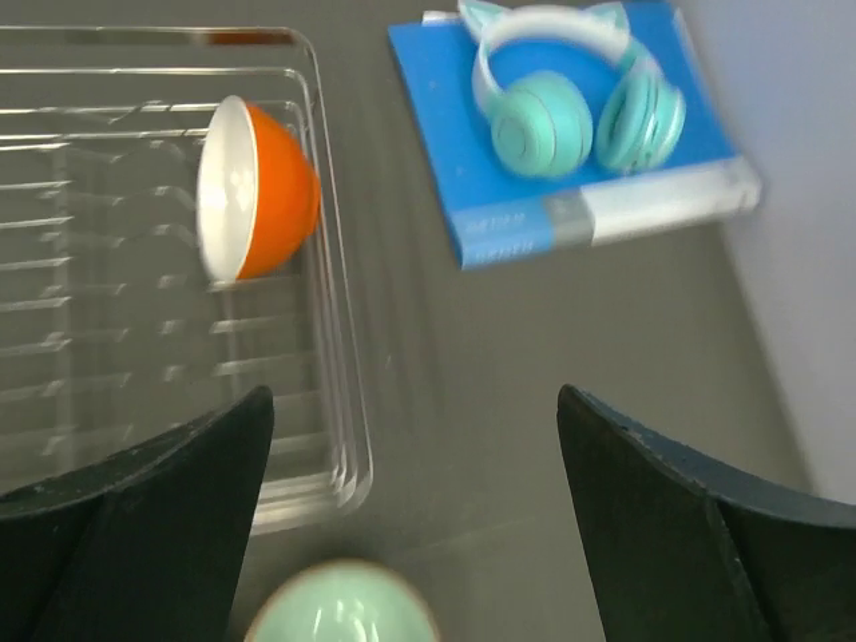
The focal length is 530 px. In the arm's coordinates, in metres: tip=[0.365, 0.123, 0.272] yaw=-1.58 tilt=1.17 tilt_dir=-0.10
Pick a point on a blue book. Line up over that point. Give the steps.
Blue book: pixel (589, 201)
Going straight down, the gripper lands at: (343, 450)
Offset right in the picture ~ 0.206 m
Offset up in the picture ~ 0.220 m
Picture right, in the arm's axes = (cos(yaw), sin(yaw)) = (cos(-1.58), sin(-1.58)) = (-0.009, -1.000)
Picture up, in the arm's axes = (-sin(yaw), cos(yaw)) = (1.000, -0.009)
Move = offset right * picture right + offset up * picture up = 0.206 * (-0.009, -1.000) + 0.220 * (1.000, -0.009) = (0.218, -0.208) m
Target = tip + move = (0.365, 0.123) + (0.218, -0.208) = (0.583, -0.085) m
Length of the move = sqrt(0.218**2 + (-0.208)**2) = 0.301 m
Lined up before the move (within 0.02 m)? 0.301 >= 0.02, so no
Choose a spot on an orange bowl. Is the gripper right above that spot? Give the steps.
Orange bowl: pixel (261, 187)
Going straight down, the gripper lands at: (343, 450)
Offset right in the picture ~ -0.063 m
Offset up in the picture ~ 0.139 m
Picture right, in the arm's axes = (cos(yaw), sin(yaw)) = (cos(-1.58), sin(-1.58)) = (-0.009, -1.000)
Picture up, in the arm's axes = (-sin(yaw), cos(yaw)) = (1.000, -0.009)
Move = offset right * picture right + offset up * picture up = -0.063 * (-0.009, -1.000) + 0.139 * (1.000, -0.009) = (0.140, 0.062) m
Target = tip + move = (0.365, 0.123) + (0.140, 0.062) = (0.505, 0.185) m
Length of the move = sqrt(0.140**2 + 0.062**2) = 0.153 m
Lined up (within 0.02 m)? 0.153 >= 0.02, so no
